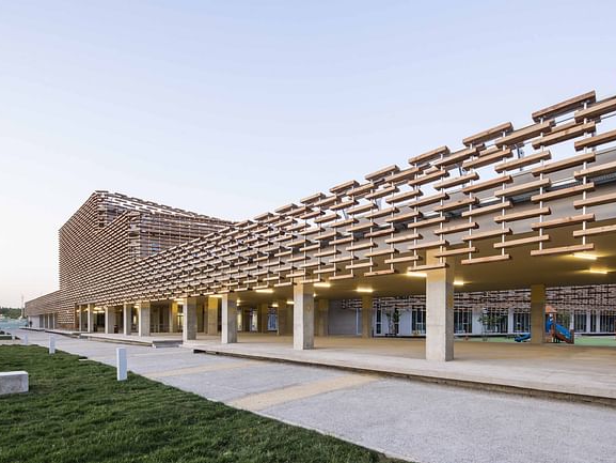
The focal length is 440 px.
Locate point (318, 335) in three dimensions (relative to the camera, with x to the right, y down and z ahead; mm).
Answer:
(867, 8194, 34898)

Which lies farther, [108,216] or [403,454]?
[108,216]

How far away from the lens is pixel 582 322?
59.2m

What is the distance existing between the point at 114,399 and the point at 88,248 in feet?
161

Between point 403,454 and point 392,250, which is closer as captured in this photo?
point 403,454

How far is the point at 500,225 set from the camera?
1027 cm

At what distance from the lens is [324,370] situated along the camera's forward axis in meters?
13.1

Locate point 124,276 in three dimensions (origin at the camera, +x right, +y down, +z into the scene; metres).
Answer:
(-15.06, 3.68, 36.81)

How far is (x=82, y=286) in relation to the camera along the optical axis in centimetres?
5314

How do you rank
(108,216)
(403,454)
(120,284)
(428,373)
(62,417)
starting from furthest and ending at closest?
(108,216)
(120,284)
(428,373)
(62,417)
(403,454)

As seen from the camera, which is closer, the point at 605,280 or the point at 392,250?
the point at 392,250

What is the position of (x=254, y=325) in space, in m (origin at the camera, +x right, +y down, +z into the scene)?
(-6.62, 11.73, 55.33)

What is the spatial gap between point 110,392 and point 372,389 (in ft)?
18.3

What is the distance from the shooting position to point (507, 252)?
11.4 m

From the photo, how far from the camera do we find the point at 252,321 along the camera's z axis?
181 feet

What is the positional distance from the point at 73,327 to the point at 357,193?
55.2 metres

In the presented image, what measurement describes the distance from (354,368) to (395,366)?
141cm

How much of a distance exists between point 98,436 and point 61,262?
72440mm

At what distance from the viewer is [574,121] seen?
8681 mm

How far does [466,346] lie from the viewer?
19139 millimetres

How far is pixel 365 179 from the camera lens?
13.6 metres

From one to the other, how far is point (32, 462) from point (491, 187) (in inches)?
378

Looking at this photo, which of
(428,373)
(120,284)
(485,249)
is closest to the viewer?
(428,373)
